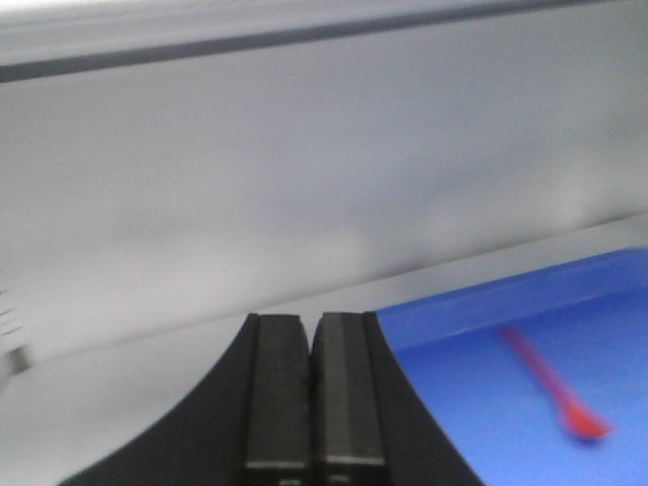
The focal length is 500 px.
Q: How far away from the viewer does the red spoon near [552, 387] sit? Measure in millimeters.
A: That's 350 mm.
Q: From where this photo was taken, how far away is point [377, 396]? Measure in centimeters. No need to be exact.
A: 8 cm.
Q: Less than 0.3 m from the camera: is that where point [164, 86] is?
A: no
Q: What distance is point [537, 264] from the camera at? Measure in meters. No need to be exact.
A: 0.55 m from the camera.
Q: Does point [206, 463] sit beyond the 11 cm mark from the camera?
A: no
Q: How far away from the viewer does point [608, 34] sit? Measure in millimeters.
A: Estimated at 582 mm.
